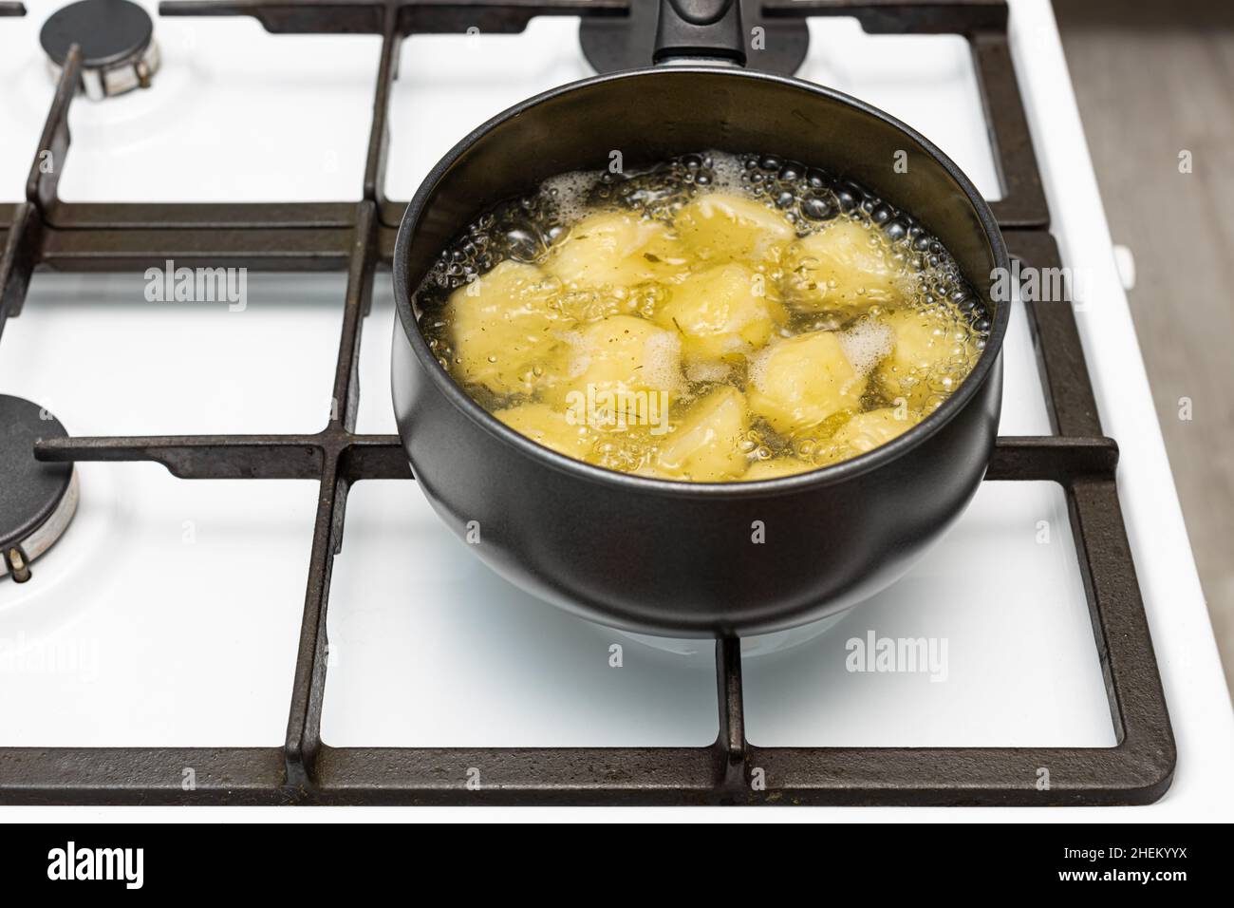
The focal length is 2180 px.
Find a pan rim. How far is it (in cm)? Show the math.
Position in the image: (683, 485)
Opposite edges: (398, 288), (1004, 332)
Size in the image = √((1004 - 398)² + (332 - 288)²) = 608 px
True size ≈ 15.7 cm
Distance from the camera = focal length × true size / size in the image = 2180 × 15.7 / 608 = 56.3 cm
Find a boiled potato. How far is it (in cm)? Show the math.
Position in the image: (616, 252)
Opposite edges: (548, 257), (679, 249)
Size in the image = √((679 - 548)² + (257 - 249)²) = 131 px
True size ≈ 4.0 cm
Distance from the camera = focal length × true size / size in the image = 2180 × 4.0 / 131 = 66.6 cm
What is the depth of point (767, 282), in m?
0.655
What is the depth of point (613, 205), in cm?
68.2
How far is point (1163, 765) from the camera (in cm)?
59.5
